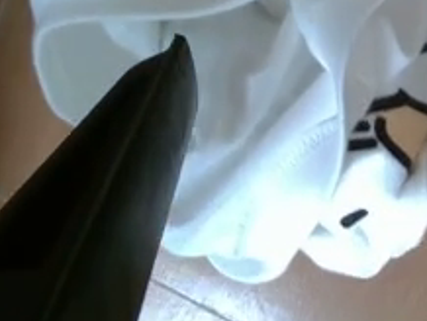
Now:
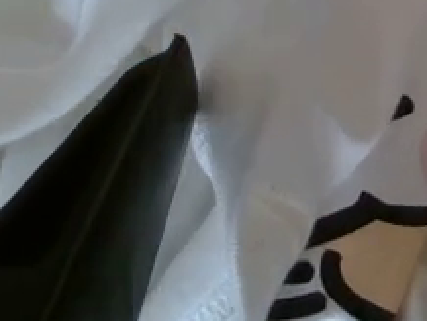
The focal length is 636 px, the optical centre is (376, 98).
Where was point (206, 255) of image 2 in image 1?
[318, 100]
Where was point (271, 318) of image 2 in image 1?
[346, 145]
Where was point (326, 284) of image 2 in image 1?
[377, 134]
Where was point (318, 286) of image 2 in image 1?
[372, 135]
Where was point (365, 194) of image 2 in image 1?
[401, 90]
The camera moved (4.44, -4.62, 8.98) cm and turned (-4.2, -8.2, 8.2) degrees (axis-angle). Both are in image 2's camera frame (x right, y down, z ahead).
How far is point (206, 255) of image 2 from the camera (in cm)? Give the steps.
In image 1: (318, 100)
Lens distortion: small
Corrected for the turn = (318, 100) rotated by (4.2, 8.2, -8.2) degrees = (406, 55)
Shift in x = 406 - 206 = 200 px
Pixels from centre = 406 - 376 = 30 px
Depth = (focal length · move right - pixels from centre · move ahead) / shift = (636 · 4.44 - 30 · 8.98) / 200 = (2823.84 - 269.4) / 200 = 2554.44 / 200 = 12.8 cm
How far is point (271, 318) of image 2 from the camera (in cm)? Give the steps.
In image 1: (346, 145)
Lens distortion: small
Corrected for the turn = (346, 145) rotated by (4.2, 8.2, -8.2) degrees = (441, 96)
Shift in y = 96 - 318 = -222 px
Pixels from centre = 96 - 98 = -2 px
Depth = (focal length · move down - pixels from centre · move ahead) / shift = (636 · (-4.62) - (-2) · 8.98) / (-222) = (-2938.32 - (-17.96)) / (-222) = -2920.36 / (-222) = 13.2 cm
